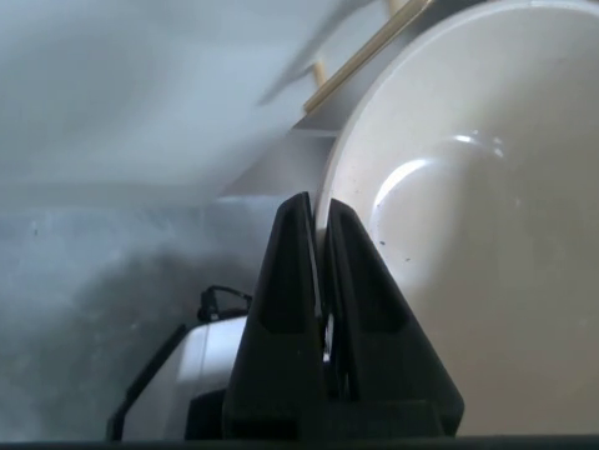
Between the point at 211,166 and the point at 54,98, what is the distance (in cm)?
22.9

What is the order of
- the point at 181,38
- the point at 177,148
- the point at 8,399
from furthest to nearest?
the point at 8,399 > the point at 177,148 > the point at 181,38

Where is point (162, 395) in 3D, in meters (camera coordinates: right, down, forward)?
(-0.184, 0.229, 0.536)

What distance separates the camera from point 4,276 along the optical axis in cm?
62.5

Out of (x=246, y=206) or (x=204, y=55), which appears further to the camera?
(x=246, y=206)

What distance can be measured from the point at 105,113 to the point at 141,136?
2.24 inches

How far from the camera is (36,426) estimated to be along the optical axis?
0.641m

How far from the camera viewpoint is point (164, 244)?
751mm

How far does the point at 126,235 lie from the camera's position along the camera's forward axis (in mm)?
719

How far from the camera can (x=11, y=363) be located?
24.77 inches

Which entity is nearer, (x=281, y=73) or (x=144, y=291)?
(x=281, y=73)

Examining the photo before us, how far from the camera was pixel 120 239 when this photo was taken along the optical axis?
0.713 meters

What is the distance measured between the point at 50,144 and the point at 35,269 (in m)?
0.441

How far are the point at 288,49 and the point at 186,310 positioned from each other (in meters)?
0.633

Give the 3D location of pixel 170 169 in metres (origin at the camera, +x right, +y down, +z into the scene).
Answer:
(-0.139, -0.059, 0.433)

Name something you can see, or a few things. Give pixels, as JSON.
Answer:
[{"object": "bowl", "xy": [512, 225]}]

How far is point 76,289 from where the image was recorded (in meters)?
0.678

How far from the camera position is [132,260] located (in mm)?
724
